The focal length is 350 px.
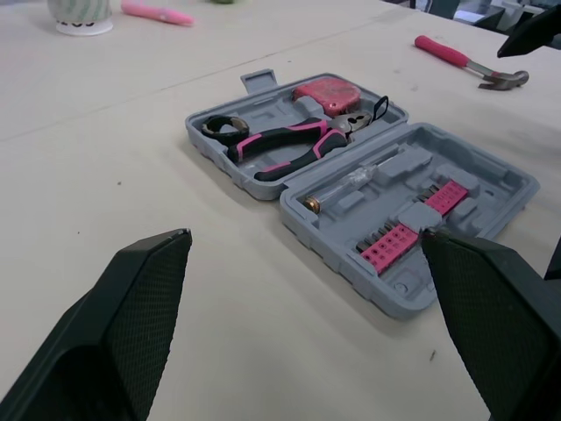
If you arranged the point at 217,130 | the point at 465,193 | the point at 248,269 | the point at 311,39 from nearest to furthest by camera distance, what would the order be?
the point at 248,269 → the point at 465,193 → the point at 217,130 → the point at 311,39

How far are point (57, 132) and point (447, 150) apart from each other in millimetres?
366

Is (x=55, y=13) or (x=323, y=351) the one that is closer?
(x=323, y=351)

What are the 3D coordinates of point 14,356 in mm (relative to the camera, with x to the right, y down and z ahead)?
(-136, 73, 173)

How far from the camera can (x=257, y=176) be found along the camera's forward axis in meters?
0.253

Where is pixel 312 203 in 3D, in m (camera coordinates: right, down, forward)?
(0.022, -0.007, 0.238)

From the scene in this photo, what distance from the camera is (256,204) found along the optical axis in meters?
0.256

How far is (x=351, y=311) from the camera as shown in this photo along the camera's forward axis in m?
0.197

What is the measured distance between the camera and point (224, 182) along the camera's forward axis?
0.893 ft

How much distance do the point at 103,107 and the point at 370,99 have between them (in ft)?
0.925

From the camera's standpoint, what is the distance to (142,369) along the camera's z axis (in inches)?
2.75

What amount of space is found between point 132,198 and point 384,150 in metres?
0.211

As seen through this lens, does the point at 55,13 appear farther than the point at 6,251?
Yes

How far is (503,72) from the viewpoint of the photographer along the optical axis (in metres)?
0.509

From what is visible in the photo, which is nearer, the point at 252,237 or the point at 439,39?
the point at 252,237

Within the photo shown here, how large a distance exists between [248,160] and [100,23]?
0.389 m

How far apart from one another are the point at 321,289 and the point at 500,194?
185 millimetres

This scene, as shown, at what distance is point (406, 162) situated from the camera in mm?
287

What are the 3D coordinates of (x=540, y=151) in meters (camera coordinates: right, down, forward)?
(0.272, -0.065, 0.353)

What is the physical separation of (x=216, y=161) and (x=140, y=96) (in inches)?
6.47

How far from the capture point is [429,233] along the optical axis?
3.97 inches

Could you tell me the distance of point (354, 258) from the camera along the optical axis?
0.201 m

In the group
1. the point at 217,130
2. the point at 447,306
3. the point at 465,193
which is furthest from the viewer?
the point at 217,130
